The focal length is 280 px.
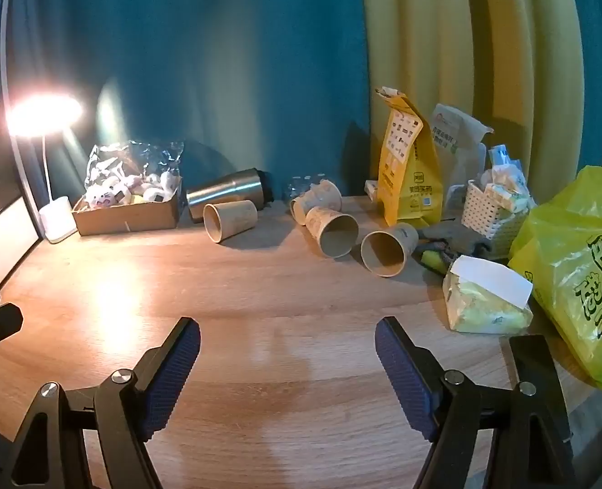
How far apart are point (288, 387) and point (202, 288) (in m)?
0.202

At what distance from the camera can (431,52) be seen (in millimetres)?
450

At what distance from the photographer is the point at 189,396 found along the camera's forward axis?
0.250 m

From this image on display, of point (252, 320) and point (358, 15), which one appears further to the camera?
point (358, 15)

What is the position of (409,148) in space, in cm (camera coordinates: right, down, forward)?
(18.0, -15.7, 41.7)

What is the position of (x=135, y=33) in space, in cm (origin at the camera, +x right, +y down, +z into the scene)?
(-33.5, -44.0, 37.6)

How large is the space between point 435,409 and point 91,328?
0.424 metres

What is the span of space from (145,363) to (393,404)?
0.854 feet

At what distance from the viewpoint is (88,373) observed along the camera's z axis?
0.247 metres

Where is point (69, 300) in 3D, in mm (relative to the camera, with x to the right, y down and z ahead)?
(-383, 94, 341)

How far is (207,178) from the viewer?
2.049 feet

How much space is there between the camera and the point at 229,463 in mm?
194

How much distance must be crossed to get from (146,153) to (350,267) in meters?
0.491

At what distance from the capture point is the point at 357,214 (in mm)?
592

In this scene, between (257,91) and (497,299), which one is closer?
(497,299)

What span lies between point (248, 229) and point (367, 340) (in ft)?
1.015

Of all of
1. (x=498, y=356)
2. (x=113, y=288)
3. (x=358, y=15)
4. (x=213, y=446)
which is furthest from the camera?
(x=358, y=15)

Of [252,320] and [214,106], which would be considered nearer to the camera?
[252,320]

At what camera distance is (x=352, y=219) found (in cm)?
44.7

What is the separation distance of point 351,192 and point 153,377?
656mm

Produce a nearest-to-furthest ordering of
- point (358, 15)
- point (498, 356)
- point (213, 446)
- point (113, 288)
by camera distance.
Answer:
point (213, 446) < point (498, 356) < point (113, 288) < point (358, 15)

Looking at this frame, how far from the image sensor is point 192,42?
42.6 cm

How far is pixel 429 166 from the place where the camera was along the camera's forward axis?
1.418 feet
